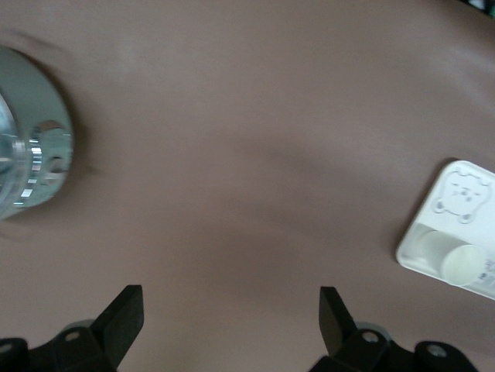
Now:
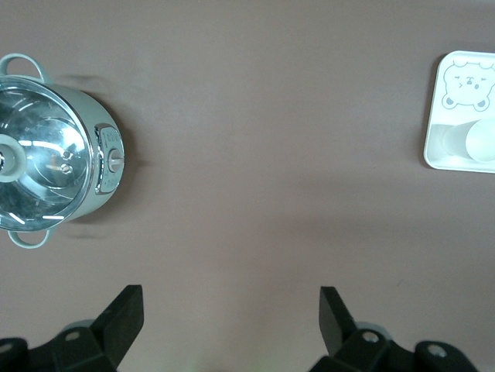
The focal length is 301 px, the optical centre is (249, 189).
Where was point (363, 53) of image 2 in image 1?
[377, 129]
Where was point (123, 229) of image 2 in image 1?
[47, 237]
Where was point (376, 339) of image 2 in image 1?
on the gripper
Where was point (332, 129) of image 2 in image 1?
[318, 197]
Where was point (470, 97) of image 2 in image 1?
[459, 207]
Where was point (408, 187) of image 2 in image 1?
[371, 275]
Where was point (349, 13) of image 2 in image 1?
[378, 81]
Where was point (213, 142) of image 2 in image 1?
[184, 172]
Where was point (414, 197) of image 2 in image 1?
[372, 285]
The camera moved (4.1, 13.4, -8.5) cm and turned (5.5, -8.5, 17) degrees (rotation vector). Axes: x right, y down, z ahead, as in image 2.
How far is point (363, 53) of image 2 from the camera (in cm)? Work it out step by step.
Match in image 1: (377, 129)
Lens distortion: small
With the camera's turn undone = (377, 129) rotated by (-5.5, 8.5, -17) degrees = (409, 112)
Parallax in y = 112 - 53 = 59 px
Pixels from centre = 112 - 189 = -77 px
Depth = (focal length * move down - pixels from centre * move ahead) / parallax = (301 * 13.4 - (-77) * (-8.5)) / 59 = (4033.4 - 654.5) / 59 = 3378.9 / 59 = 57.3 cm
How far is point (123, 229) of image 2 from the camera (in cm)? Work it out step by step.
Match in image 1: (47, 237)
Lens distortion: small
With the camera's turn undone = (47, 237) rotated by (-5.5, 8.5, -17) degrees = (126, 310)
Parallax in y = 310 - 229 = 81 px
Pixels from centre = 310 - 189 = 121 px
Depth = (focal length * move down - pixels from centre * move ahead) / parallax = (301 * 13.4 - 121 * (-8.5)) / 81 = (4033.4 - (-1028.5)) / 81 = 5061.9 / 81 = 62.5 cm
